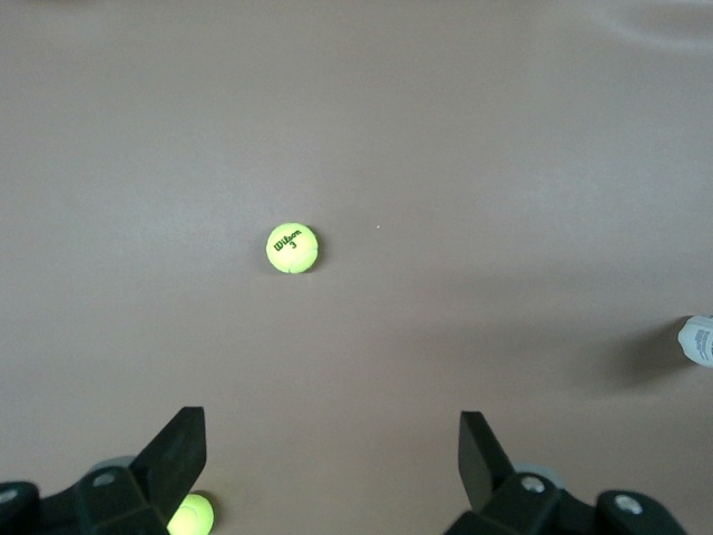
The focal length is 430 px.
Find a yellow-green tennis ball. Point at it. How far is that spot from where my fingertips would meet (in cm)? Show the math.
Where the fingertips would meet: at (332, 435), depth ≈ 16.4 cm
Yellow-green tennis ball: at (291, 242), depth ≈ 56.0 cm
Ahead = object depth − fingertip depth = 56.0 − 16.4 = 39.6 cm
Right of the fingertips ≈ -7.9 cm
Down from the fingertips ≈ -10.1 cm
Total distance = √(ahead² + right² + down²) = √(39.6² + (-7.9)² + (-10.1)²) = 41.6 cm
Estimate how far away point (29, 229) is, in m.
0.619
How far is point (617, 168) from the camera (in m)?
0.614
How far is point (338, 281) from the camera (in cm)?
62.4
